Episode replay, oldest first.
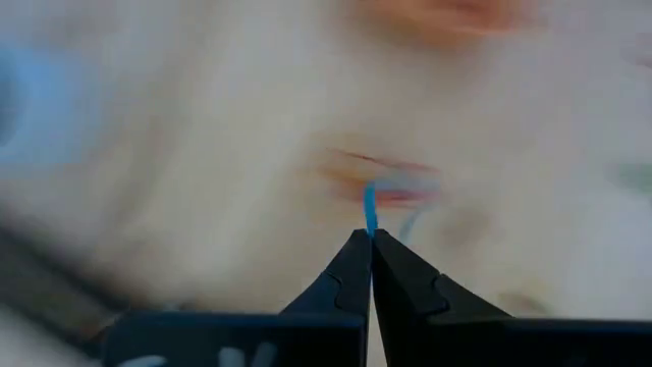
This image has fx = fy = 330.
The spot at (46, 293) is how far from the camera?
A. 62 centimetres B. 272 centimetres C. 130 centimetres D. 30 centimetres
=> D. 30 centimetres
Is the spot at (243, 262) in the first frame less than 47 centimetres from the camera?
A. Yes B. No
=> A. Yes
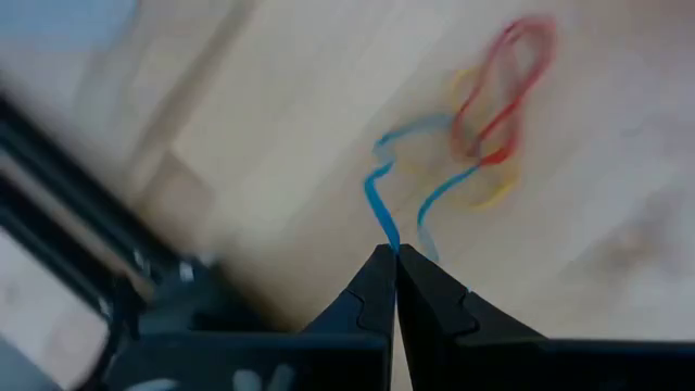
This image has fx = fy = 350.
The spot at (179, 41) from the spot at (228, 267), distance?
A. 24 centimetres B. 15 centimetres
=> B. 15 centimetres
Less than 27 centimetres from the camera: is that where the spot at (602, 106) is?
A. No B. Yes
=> B. Yes
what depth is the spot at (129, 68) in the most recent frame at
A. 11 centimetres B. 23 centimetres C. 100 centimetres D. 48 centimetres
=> B. 23 centimetres
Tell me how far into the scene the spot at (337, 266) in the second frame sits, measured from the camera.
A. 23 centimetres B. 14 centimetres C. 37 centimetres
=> A. 23 centimetres
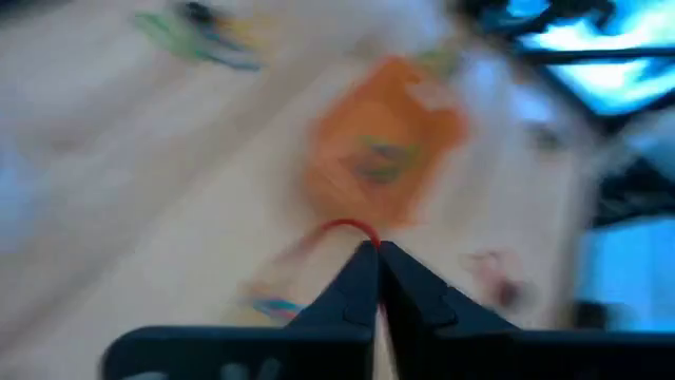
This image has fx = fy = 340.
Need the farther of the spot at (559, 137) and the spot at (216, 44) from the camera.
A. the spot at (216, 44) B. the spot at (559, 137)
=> B. the spot at (559, 137)
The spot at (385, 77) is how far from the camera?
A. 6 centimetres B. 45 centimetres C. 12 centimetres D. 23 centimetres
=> B. 45 centimetres
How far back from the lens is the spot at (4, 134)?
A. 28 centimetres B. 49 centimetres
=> A. 28 centimetres
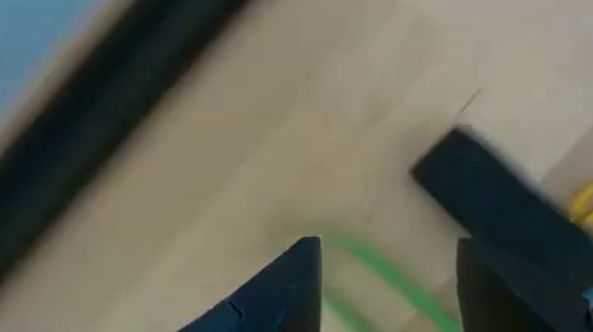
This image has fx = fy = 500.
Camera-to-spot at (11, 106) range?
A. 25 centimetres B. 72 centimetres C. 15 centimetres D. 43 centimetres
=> C. 15 centimetres
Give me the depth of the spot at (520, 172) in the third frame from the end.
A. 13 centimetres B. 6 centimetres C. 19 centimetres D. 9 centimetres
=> C. 19 centimetres
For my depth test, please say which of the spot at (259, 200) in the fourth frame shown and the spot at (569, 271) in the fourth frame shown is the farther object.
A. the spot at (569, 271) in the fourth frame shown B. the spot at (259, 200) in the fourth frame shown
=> B. the spot at (259, 200) in the fourth frame shown
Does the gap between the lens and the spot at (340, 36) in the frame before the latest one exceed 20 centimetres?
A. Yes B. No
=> A. Yes
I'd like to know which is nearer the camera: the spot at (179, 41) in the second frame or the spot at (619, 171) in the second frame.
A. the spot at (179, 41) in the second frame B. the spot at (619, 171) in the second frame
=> B. the spot at (619, 171) in the second frame
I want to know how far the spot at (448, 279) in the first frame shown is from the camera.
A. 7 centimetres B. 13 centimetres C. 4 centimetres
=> A. 7 centimetres
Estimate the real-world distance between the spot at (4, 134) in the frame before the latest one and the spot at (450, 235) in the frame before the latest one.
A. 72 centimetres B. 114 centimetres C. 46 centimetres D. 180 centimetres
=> C. 46 centimetres
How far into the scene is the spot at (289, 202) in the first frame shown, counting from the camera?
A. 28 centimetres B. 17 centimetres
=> A. 28 centimetres
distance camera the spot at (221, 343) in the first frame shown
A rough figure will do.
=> 4 centimetres
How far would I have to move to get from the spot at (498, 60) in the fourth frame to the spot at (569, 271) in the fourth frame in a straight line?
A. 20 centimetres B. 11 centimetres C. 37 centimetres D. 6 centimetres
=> D. 6 centimetres
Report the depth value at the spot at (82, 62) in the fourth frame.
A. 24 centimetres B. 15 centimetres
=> B. 15 centimetres
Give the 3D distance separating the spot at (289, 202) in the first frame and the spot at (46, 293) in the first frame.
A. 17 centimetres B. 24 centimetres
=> B. 24 centimetres
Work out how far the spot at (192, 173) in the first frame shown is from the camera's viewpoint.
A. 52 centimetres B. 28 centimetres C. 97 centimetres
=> B. 28 centimetres
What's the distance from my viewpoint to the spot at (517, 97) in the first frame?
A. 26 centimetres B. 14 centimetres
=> A. 26 centimetres
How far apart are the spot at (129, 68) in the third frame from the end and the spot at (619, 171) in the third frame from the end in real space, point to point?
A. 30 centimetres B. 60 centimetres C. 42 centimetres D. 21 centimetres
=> A. 30 centimetres
